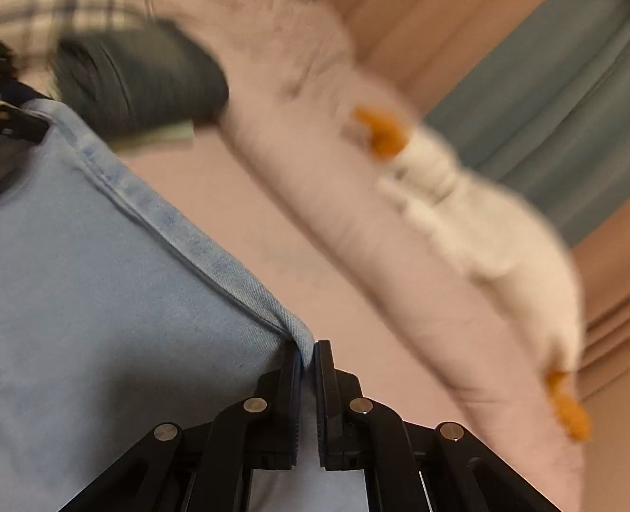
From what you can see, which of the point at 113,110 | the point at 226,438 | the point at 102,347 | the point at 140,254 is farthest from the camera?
the point at 113,110

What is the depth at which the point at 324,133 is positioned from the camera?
0.326 meters

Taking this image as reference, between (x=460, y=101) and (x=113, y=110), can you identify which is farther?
(x=460, y=101)

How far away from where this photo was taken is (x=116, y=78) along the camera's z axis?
0.146 metres

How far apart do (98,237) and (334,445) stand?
131mm

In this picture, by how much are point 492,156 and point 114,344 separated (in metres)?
1.107

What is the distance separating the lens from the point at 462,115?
868 millimetres

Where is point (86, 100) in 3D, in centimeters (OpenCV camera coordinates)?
(-15.1, -10.8, 13.2)

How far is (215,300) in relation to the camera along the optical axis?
12.1cm

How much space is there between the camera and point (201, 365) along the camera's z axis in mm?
108

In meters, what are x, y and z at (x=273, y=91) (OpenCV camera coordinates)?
(-0.051, -0.205, 0.323)

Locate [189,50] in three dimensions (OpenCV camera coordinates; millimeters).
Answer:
(-113, -191, 205)

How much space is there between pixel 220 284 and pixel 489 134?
3.482 ft

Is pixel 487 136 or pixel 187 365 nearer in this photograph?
pixel 187 365

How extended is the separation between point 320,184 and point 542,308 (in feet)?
1.325

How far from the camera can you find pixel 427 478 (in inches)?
2.29

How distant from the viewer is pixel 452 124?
0.900 meters

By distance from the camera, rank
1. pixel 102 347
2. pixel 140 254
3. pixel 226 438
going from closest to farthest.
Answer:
pixel 226 438 < pixel 102 347 < pixel 140 254

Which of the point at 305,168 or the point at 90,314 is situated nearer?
the point at 90,314

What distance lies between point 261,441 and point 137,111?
20.6 centimetres

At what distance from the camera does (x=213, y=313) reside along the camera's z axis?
0.387 ft

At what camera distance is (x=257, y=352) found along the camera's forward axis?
0.380 ft
